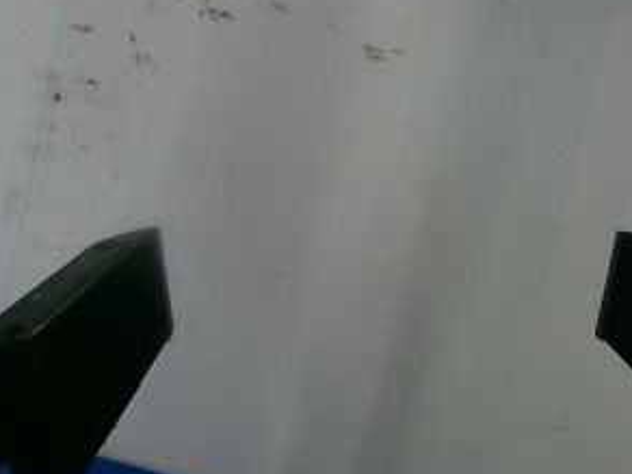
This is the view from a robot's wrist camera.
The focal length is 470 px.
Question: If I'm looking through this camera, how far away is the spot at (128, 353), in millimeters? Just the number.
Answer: 85

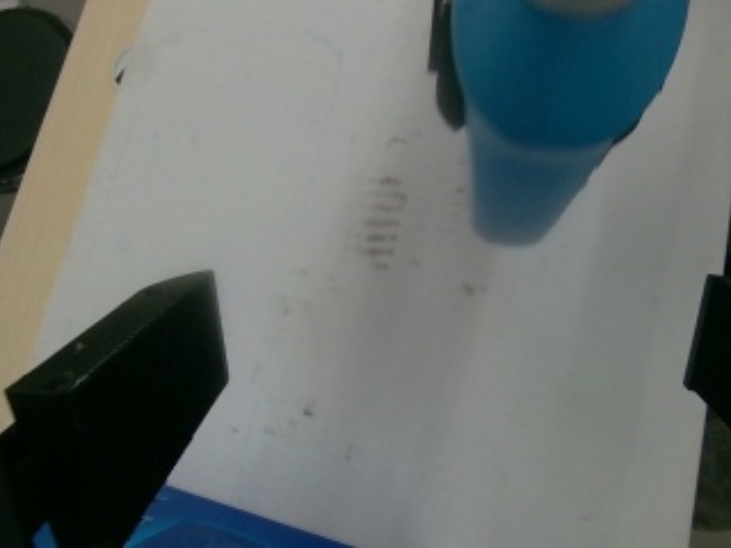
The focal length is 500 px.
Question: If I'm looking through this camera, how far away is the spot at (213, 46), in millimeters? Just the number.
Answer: 445

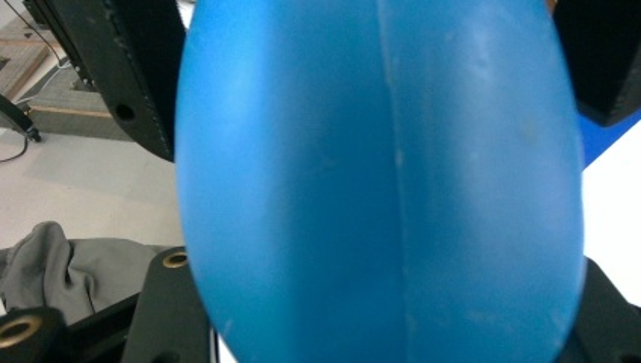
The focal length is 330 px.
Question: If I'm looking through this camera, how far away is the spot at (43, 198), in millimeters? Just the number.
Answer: 1125

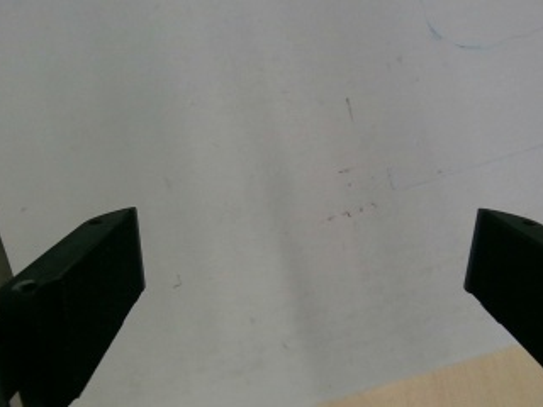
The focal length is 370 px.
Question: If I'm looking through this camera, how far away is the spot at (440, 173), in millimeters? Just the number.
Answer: 236

